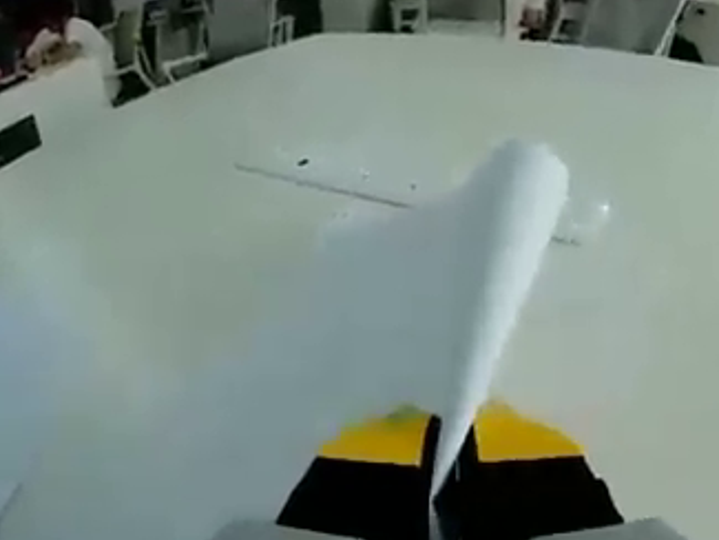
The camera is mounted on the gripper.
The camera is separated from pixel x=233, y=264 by 28.4 centimeters.
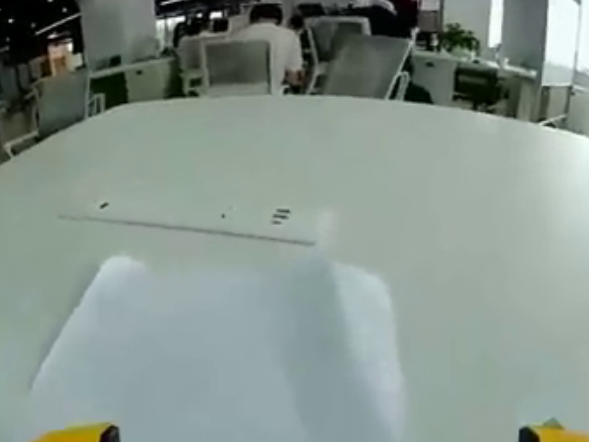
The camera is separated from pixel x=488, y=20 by 433.2 centimeters.
